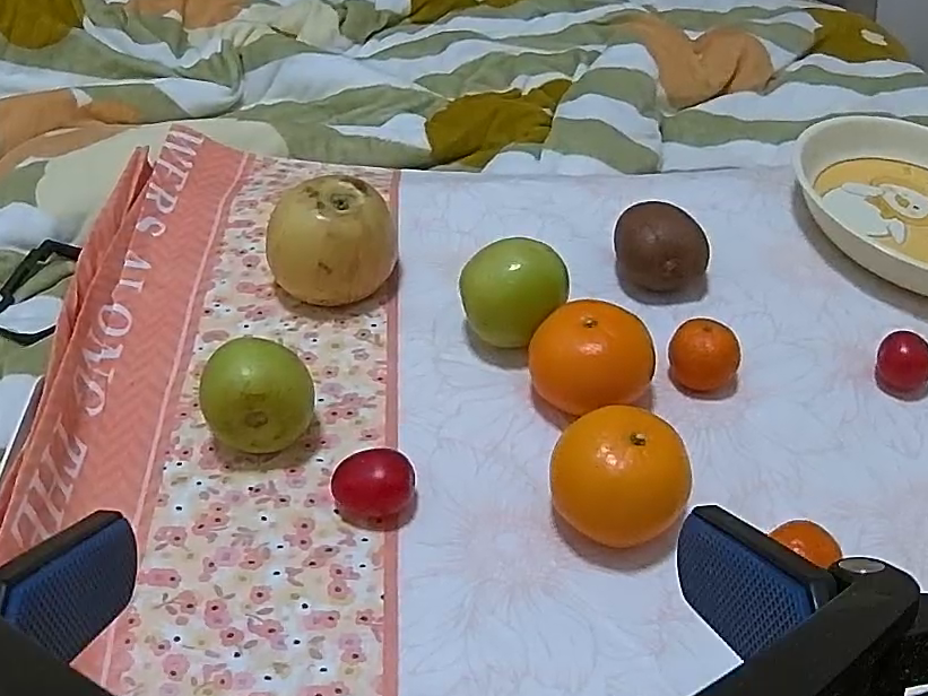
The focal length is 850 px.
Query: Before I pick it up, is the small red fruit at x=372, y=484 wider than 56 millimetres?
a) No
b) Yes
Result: a)
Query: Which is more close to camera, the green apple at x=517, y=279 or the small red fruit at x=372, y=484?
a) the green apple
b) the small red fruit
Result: b)
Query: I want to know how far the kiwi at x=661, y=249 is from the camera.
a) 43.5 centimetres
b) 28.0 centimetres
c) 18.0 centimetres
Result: a)
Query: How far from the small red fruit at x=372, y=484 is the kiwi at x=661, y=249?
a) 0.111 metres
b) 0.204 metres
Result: b)
